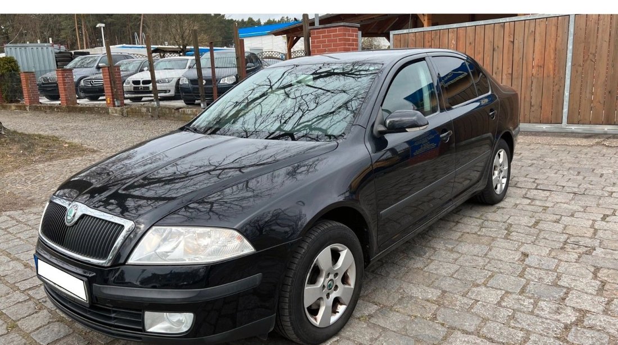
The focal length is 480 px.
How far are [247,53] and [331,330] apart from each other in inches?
465

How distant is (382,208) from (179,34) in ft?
127

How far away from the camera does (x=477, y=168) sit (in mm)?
4465

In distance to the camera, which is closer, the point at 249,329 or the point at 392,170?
the point at 249,329

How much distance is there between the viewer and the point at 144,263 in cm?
228

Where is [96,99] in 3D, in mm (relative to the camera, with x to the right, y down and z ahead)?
(-8478, -2912, 19078)

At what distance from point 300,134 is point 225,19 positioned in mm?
61050

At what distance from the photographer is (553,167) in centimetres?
673

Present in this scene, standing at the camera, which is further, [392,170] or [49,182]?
[49,182]

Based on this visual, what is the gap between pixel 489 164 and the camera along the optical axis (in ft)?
15.5

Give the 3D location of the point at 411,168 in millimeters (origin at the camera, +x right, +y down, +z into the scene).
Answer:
(734, -32, 3428)

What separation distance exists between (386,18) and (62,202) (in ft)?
51.2

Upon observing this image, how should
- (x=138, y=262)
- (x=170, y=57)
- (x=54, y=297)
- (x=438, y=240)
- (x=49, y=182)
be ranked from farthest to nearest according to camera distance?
1. (x=170, y=57)
2. (x=49, y=182)
3. (x=438, y=240)
4. (x=54, y=297)
5. (x=138, y=262)

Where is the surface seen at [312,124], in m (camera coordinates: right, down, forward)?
(0.02, -0.33, 3.28)

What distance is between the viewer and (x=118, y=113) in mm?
15148

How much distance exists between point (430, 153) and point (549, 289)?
49.6 inches

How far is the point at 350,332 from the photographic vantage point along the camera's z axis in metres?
2.92

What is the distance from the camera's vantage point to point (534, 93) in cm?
922

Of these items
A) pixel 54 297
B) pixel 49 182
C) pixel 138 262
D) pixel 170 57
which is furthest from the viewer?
pixel 170 57

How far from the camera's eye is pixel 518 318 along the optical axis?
9.80 ft

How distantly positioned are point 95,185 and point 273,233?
117cm

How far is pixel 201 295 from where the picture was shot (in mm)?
2252
